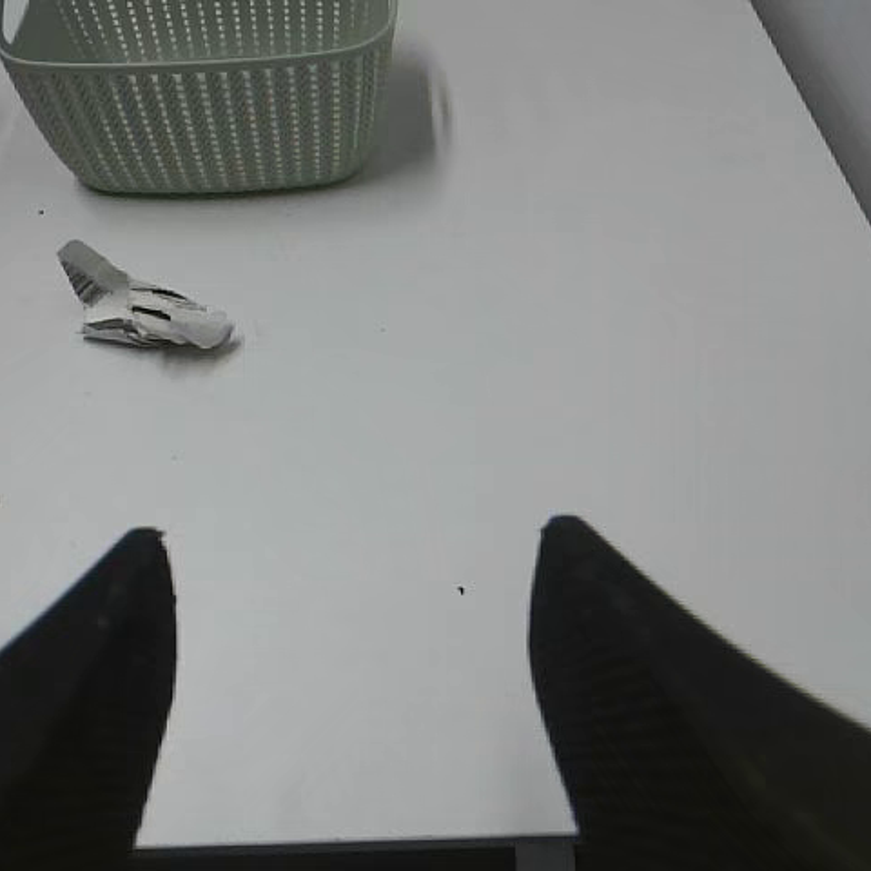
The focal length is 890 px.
Question: To bring the paper at (127,309) over to the basket at (151,95), does the robot need to move it down or up in the image?
[A] up
[B] down
Answer: [A]

Question: Without moving the basket at (151,95), would the gripper need to be moved left to get in line with it?
[A] Yes
[B] No
Answer: [A]

Question: The gripper won't move. Which way, right or left in this image, does the paper at (127,309) have to travel to get in line with it?
[A] right
[B] left
Answer: [A]

Question: If the gripper moves 51 centimetres forward, will its fingertips undershoot the paper at (127,309)?
[A] No
[B] Yes
Answer: [A]

Question: Moving the gripper 25 centimetres ahead, are its fingertips carried past the basket at (151,95)?
[A] No
[B] Yes
Answer: [A]

